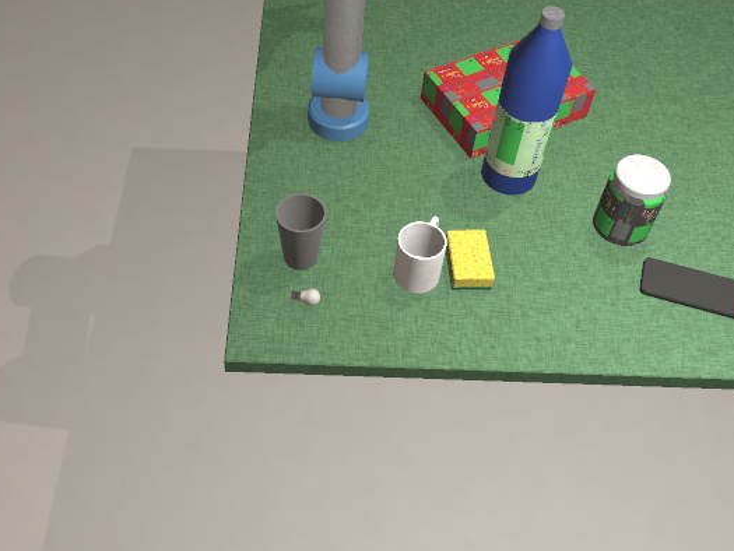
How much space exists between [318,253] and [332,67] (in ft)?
0.970

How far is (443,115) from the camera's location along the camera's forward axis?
146.2 cm

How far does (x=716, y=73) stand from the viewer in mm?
1603

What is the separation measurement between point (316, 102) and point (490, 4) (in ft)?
1.517

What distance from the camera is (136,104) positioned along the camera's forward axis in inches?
101.89

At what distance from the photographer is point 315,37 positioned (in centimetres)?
159.8

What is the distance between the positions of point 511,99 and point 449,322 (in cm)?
32.7

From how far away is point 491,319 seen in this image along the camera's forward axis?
1251 mm

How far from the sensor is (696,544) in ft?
6.239

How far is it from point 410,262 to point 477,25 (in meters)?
0.635

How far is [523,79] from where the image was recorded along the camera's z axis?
3.994 feet

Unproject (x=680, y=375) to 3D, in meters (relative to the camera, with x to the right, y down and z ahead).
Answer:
(0.422, 0.135, 1.217)

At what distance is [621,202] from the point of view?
1.277m

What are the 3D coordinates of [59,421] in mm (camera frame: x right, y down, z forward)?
(-689, 328, 1965)

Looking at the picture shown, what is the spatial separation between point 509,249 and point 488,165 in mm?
143

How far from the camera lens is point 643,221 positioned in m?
1.296

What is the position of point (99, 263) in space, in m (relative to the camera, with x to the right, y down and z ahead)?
(-0.681, -0.030, 2.232)

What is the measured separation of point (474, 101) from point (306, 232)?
16.13 inches
